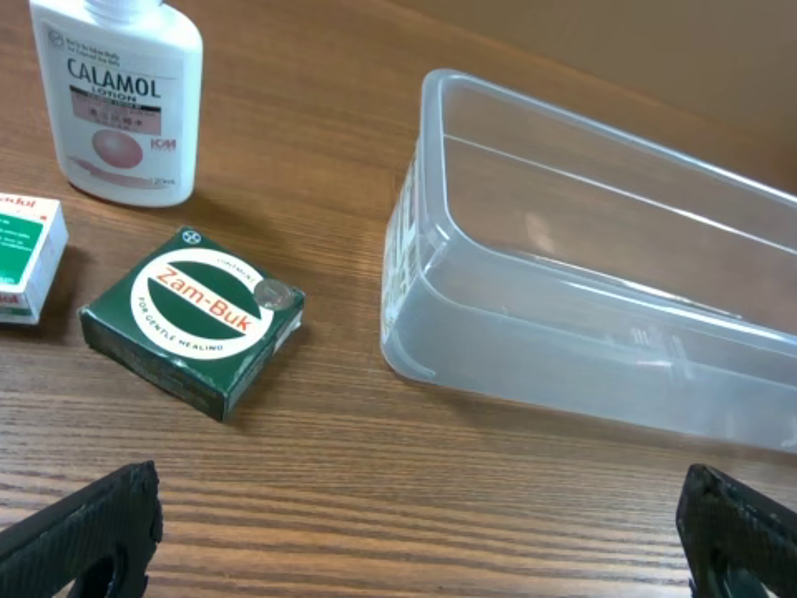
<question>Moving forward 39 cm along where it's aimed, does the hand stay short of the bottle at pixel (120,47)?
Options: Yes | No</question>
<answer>No</answer>
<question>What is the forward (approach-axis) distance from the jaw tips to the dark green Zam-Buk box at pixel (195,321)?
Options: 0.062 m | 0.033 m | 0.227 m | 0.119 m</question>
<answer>0.119 m</answer>
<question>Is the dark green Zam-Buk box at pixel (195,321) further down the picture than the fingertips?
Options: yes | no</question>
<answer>no</answer>
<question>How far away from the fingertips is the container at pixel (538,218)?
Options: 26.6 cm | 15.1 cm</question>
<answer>26.6 cm</answer>
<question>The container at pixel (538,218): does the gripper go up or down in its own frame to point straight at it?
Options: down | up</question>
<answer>down</answer>
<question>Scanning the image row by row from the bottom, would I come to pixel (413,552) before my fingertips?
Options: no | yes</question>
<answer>yes</answer>
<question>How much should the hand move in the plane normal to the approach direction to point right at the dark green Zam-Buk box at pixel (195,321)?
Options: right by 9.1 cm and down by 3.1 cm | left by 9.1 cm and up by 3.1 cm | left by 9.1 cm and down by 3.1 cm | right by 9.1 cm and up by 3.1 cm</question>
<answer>left by 9.1 cm and down by 3.1 cm</answer>
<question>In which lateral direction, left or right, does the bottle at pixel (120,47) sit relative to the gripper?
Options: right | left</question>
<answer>left</answer>
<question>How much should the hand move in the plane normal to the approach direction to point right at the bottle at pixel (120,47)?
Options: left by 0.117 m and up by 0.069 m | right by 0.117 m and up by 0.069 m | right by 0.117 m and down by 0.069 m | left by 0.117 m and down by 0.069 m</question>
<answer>left by 0.117 m and up by 0.069 m</answer>
